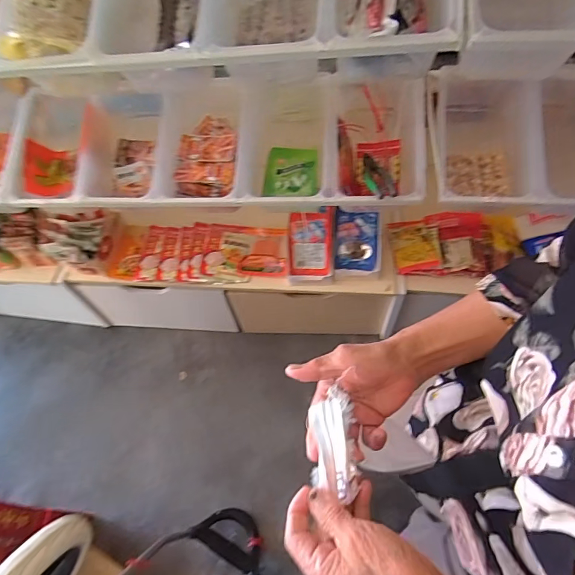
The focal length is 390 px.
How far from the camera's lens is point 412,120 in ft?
3.569

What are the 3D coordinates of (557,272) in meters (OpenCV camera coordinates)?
(0.241, -0.013, 0.346)

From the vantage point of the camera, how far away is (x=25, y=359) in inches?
54.63

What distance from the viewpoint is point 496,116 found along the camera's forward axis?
0.958m

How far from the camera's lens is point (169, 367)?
54.30 inches

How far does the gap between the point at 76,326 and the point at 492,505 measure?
1.464 m

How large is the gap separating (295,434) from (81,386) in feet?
2.462

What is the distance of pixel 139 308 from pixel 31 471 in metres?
0.601

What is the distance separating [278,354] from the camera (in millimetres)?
1327

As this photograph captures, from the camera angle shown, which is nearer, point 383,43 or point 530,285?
point 530,285

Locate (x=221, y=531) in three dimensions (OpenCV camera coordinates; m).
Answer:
(-0.177, 0.654, 1.035)

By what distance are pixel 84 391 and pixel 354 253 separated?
1020 millimetres

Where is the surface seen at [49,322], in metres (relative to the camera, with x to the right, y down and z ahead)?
(-0.898, 0.131, 1.461)

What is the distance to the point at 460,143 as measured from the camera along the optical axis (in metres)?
0.985

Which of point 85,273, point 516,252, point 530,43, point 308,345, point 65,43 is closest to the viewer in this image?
point 530,43

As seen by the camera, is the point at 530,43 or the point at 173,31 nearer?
the point at 530,43

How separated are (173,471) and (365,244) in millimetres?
885

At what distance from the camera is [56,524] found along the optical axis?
1.081 feet

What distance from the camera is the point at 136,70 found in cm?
67.6

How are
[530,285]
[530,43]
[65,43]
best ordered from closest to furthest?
[530,285]
[530,43]
[65,43]

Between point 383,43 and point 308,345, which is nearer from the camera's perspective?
point 383,43

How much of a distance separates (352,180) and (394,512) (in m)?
0.892

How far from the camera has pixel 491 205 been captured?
0.823m
